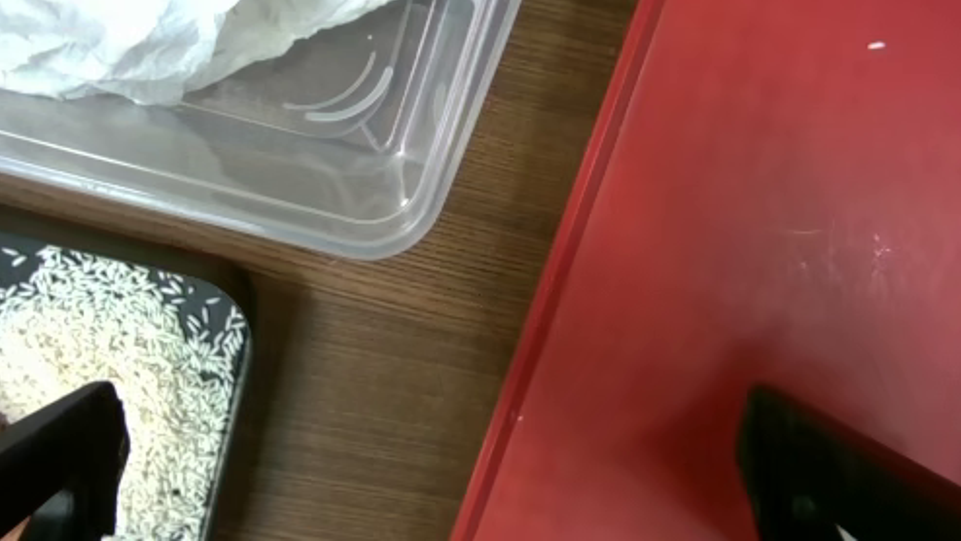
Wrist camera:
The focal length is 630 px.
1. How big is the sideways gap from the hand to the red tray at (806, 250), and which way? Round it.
16 cm to the right, more or less.
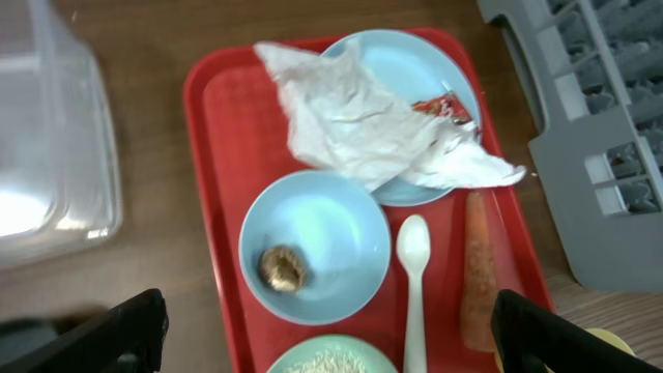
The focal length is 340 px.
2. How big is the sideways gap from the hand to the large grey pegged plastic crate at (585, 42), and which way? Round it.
23 cm to the right, more or less.
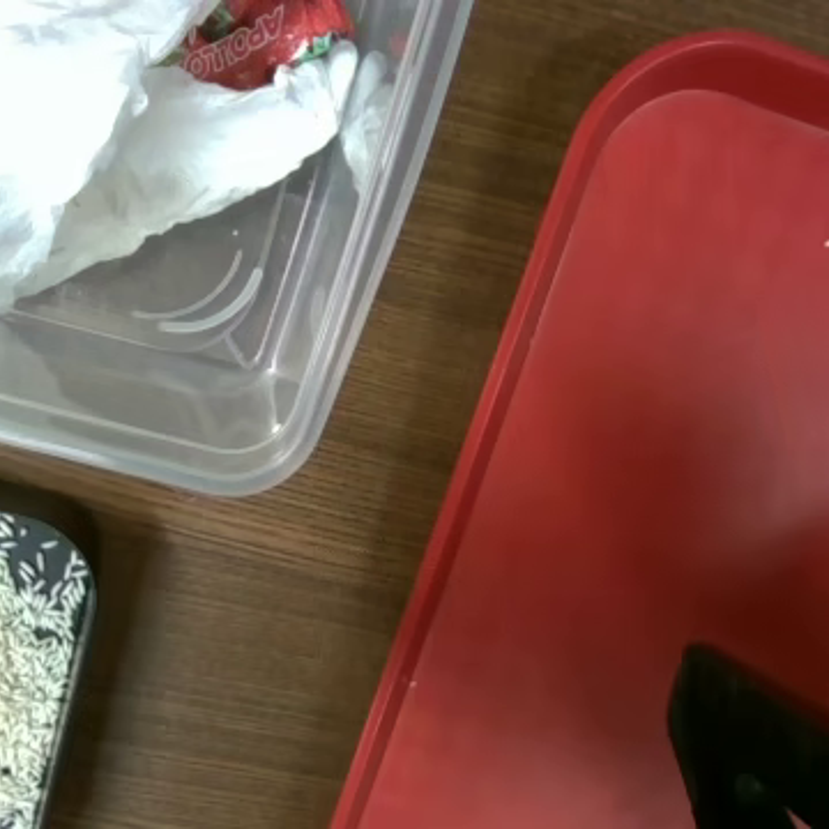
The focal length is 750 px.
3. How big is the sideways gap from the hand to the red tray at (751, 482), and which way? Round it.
16 cm to the right, more or less.
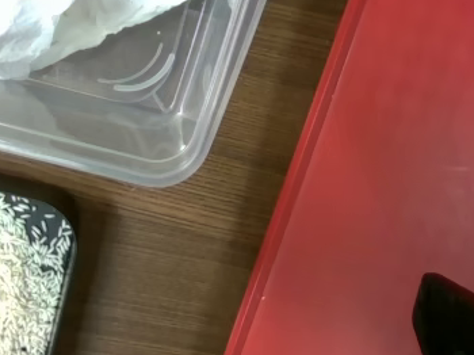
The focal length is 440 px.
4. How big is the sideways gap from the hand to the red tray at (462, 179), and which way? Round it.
16 cm to the right, more or less.
